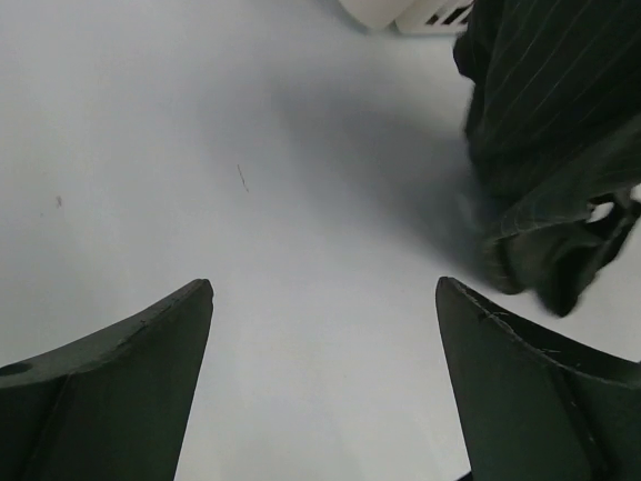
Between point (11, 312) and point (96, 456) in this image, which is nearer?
point (96, 456)

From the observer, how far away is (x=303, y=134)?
0.399 meters

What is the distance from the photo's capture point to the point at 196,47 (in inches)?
15.08

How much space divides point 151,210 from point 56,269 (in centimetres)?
7.9

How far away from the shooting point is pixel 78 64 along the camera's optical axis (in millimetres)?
345

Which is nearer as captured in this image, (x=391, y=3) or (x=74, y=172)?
(x=74, y=172)

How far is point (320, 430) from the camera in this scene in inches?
13.75

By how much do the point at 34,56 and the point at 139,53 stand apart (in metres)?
0.077

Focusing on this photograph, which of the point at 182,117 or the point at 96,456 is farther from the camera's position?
the point at 182,117

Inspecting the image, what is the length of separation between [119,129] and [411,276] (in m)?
0.284

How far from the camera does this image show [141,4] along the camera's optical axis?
0.374 metres

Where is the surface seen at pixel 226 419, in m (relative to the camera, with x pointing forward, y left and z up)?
(0.327, 0.072, -0.136)

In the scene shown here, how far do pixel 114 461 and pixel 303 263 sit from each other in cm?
29.2

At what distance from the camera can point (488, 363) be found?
0.331 feet

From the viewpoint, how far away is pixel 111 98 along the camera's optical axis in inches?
13.70

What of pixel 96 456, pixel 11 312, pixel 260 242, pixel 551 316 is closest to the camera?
pixel 96 456

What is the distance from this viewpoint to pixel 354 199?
0.402m

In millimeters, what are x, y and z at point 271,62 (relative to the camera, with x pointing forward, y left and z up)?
(404, 46, 170)

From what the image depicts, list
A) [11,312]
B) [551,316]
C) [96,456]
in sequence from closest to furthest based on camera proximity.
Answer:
[96,456], [11,312], [551,316]

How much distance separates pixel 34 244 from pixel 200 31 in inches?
9.08

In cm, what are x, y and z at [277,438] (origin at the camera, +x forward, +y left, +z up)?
(33.7, 3.4, -15.5)

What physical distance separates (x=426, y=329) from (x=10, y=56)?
0.412 meters

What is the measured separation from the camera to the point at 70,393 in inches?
2.68
